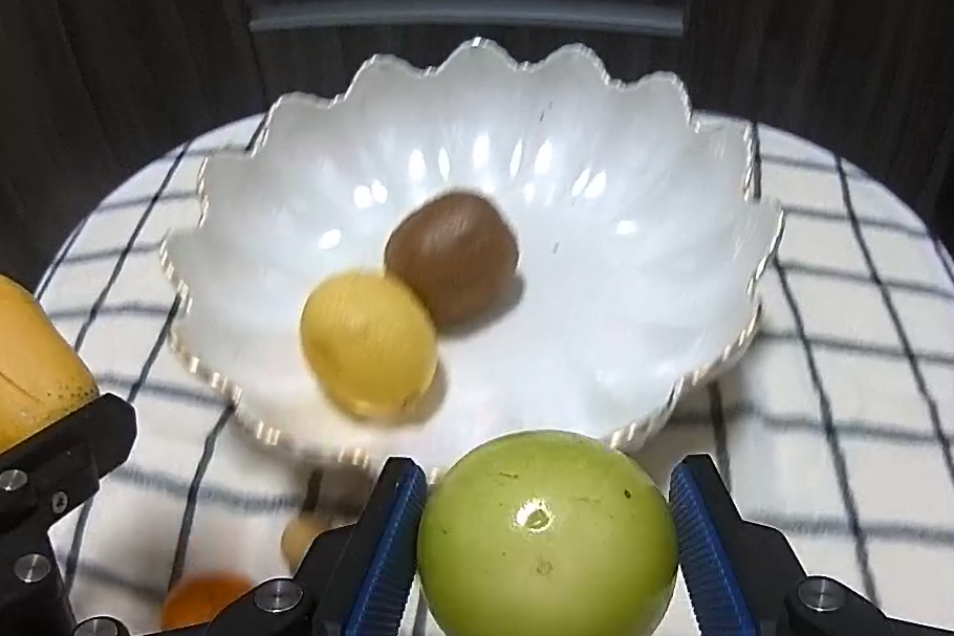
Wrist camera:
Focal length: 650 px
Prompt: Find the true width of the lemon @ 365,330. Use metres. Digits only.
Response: 0.053

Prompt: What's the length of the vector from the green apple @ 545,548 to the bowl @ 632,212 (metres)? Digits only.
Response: 0.281

